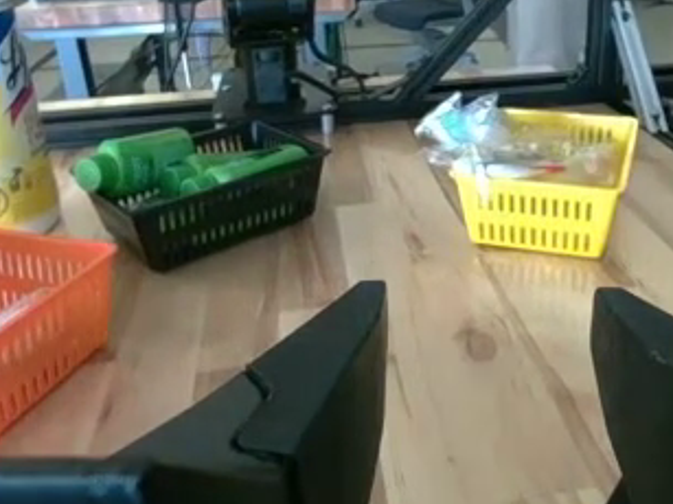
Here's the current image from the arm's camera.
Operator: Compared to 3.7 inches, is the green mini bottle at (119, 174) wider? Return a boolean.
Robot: false
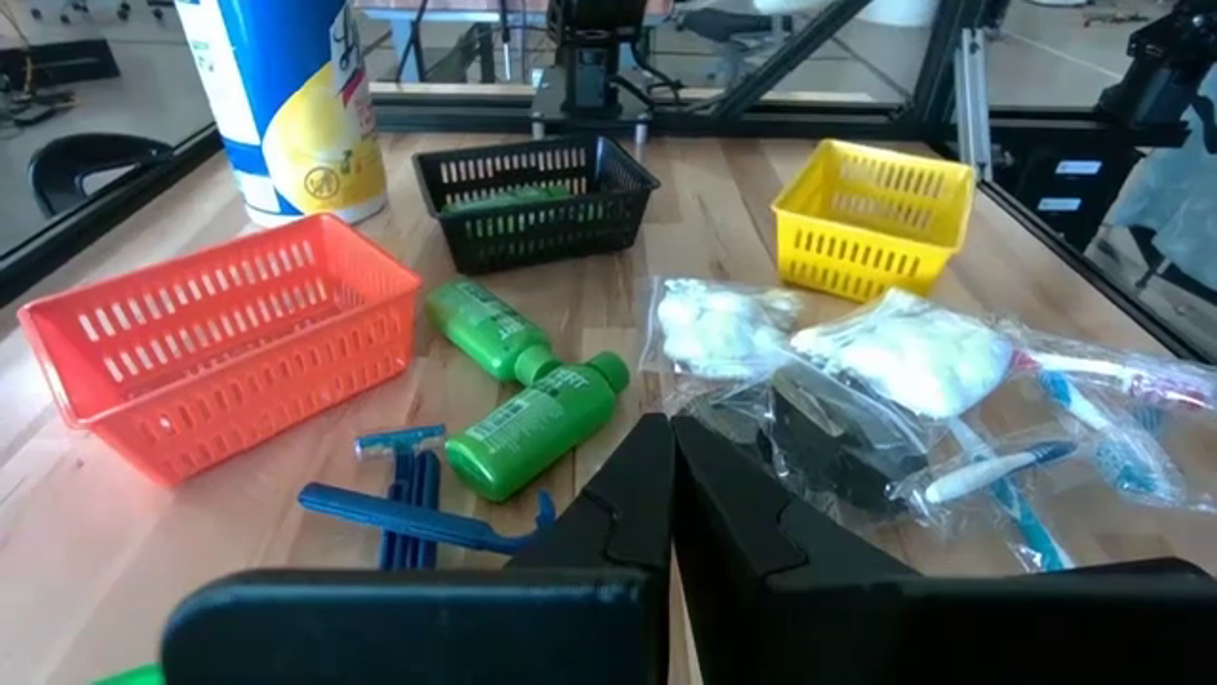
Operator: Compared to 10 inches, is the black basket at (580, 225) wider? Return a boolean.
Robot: false
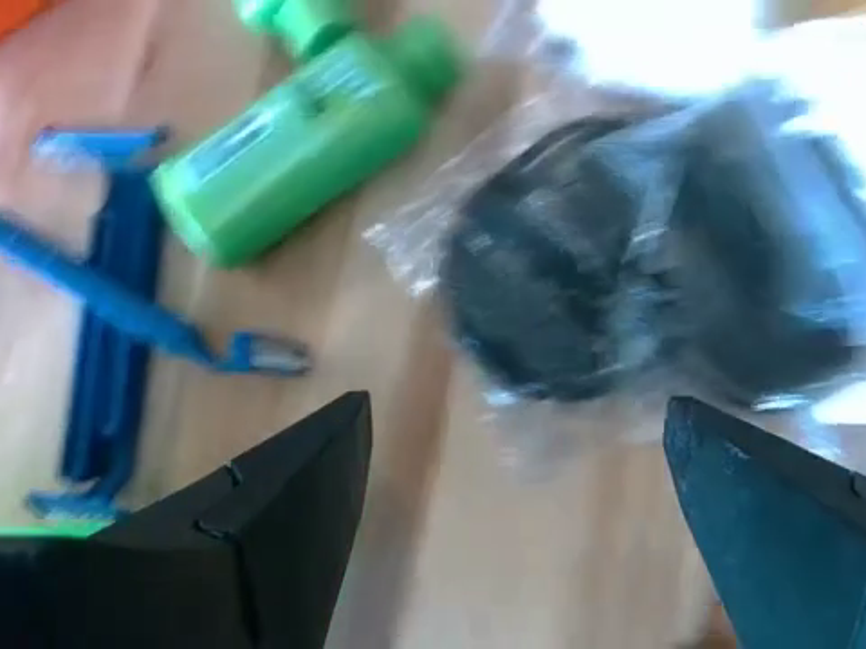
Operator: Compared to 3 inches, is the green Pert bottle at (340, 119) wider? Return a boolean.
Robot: false
